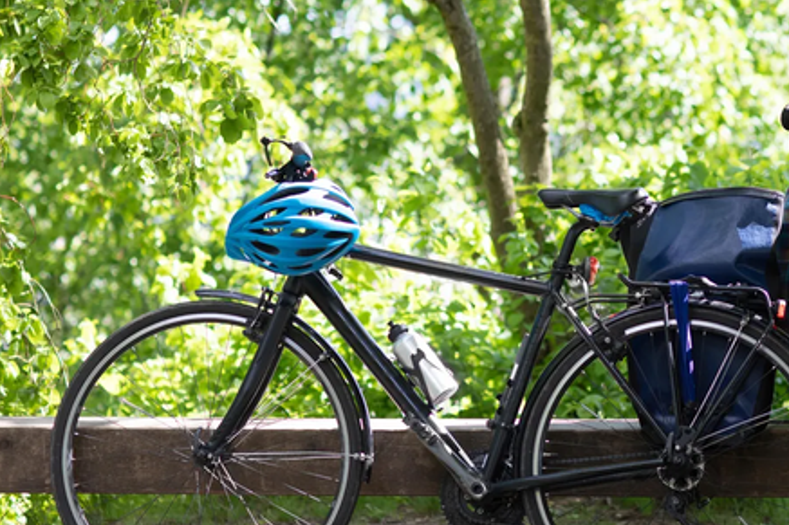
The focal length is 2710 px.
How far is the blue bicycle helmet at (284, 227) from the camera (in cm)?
669.9
